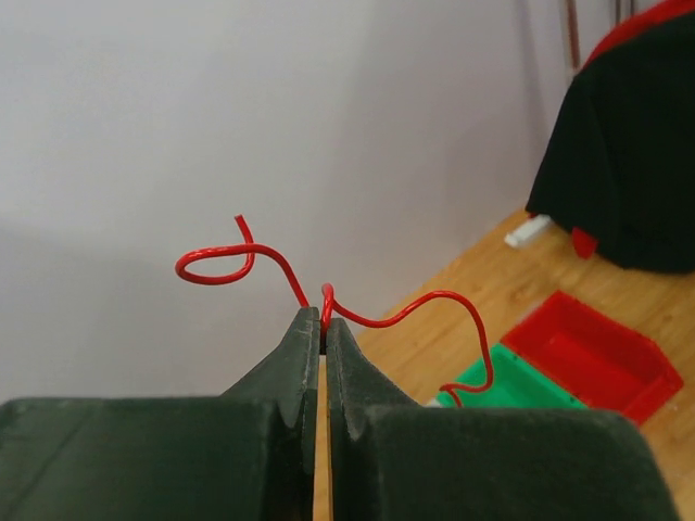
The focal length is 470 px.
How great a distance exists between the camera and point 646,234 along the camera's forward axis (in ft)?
2.268

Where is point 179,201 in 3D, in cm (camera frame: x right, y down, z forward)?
(-21.7, -7.6, 59.8)

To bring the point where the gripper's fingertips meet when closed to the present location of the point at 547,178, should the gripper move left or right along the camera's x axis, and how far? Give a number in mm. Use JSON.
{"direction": "right", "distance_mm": 254}

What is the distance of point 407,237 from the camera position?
32.53 inches

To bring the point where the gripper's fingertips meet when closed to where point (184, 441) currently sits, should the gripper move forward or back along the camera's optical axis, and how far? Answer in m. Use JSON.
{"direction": "back", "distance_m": 0.117}

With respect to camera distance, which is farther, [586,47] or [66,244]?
[586,47]

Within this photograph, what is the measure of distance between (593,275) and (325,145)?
0.482 metres

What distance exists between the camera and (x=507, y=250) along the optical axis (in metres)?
0.877

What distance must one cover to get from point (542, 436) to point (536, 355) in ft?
2.435

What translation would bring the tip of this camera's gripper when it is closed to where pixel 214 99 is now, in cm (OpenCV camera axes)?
(-15.4, -21.5, 41.3)

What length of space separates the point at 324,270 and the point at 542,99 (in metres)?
0.492

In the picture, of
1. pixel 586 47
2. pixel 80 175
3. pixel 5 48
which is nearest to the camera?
pixel 5 48

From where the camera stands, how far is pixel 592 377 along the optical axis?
2.169ft

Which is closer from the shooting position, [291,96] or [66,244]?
[66,244]

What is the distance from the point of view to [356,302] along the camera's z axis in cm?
83.5

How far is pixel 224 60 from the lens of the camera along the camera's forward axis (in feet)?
1.799

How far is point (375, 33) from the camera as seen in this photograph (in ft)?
2.062

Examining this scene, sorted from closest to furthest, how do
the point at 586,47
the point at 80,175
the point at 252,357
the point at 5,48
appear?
the point at 5,48 < the point at 80,175 < the point at 252,357 < the point at 586,47

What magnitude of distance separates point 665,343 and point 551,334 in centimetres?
14.3

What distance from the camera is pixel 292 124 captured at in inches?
24.70

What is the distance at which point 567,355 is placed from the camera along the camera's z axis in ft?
2.281

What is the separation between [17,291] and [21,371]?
0.397ft

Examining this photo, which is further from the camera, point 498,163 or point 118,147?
point 498,163

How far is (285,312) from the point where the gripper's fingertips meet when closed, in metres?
0.627

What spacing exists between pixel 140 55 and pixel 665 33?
1.749ft

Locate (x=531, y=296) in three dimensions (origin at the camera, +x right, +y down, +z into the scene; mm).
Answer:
(305, 61, 791)

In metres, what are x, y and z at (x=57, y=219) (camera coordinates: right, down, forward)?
(-0.340, -0.048, 0.531)
